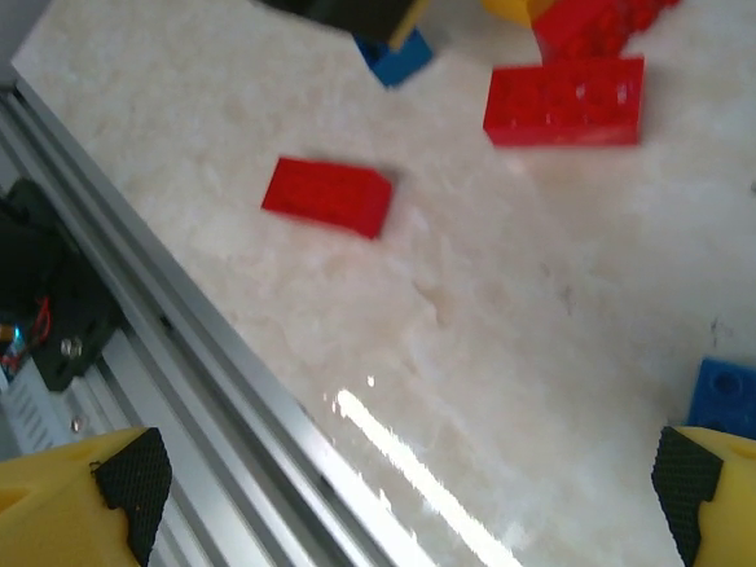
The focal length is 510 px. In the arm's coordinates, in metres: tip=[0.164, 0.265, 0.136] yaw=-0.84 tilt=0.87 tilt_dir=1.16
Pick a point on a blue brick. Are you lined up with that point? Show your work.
Blue brick: pixel (398, 60)
Going straight down, the gripper lands at: (553, 440)
Gap right in the picture ~ -0.057 m
Gap up in the picture ~ 0.187 m
Picture right, in the arm's axes = (cos(yaw), sin(yaw)) = (cos(-0.84), sin(-0.84)) = (0.667, -0.745)
Picture up, in the arm's axes = (-sin(yaw), cos(yaw)) = (0.745, 0.667)
Move = gap right * picture right + gap up * picture up = -0.057 * (0.667, -0.745) + 0.187 * (0.745, 0.667) = (0.101, 0.167) m
Goal = tip + move = (0.164, 0.265) + (0.101, 0.167) = (0.265, 0.432) m
Length of the move = sqrt(0.101**2 + 0.167**2) = 0.195 m
Lined up (within 0.02 m)? 0.195 >= 0.02, so no
